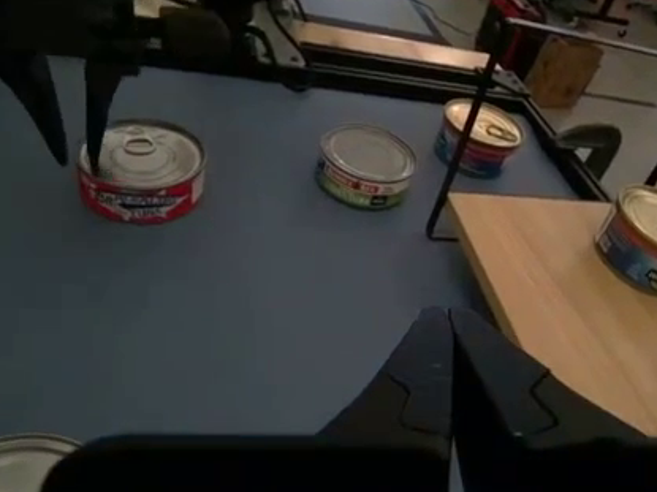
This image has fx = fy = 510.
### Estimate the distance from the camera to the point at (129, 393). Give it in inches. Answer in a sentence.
It's roughly 11.3 inches from the lens.

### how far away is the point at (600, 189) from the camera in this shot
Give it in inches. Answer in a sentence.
Its depth is about 20.3 inches.

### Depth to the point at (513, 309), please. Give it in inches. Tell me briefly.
Looks like 12.7 inches.

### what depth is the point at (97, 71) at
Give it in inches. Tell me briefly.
Roughly 12.5 inches from the viewpoint.

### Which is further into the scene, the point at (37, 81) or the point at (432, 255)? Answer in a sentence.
I think the point at (432, 255).

